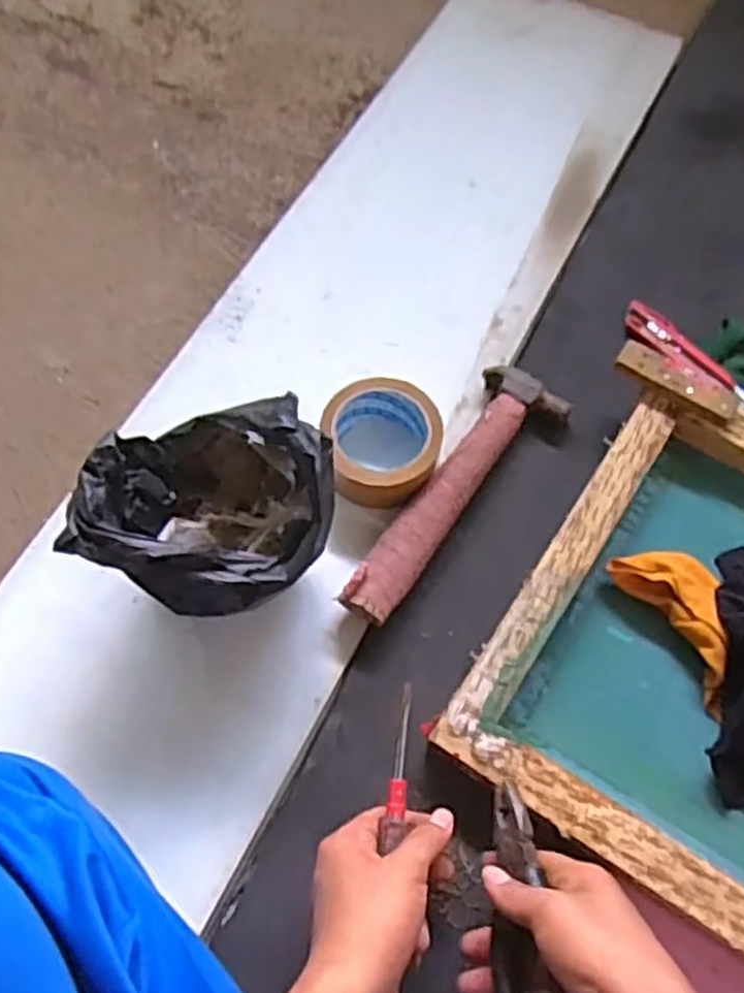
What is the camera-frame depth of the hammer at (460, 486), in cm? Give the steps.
Opposite edges: (536, 379), (375, 626)
Actual span across the line of sight ≈ 24.3 cm
Span in the image = √((536 - 375)² + (626 - 379)²) = 295 px
Focal length ≈ 810 px
Distance = focal length × actual span / span in the image = 810 × 24.3 / 295 = 66.7 cm
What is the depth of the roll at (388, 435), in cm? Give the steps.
Opposite edges: (379, 377), (379, 509)
Actual span across the line of sight ≈ 11.0 cm
Span in the image = 509 - 377 = 132 px
Distance = focal length × actual span / span in the image = 810 × 11.0 / 132 = 67.5 cm
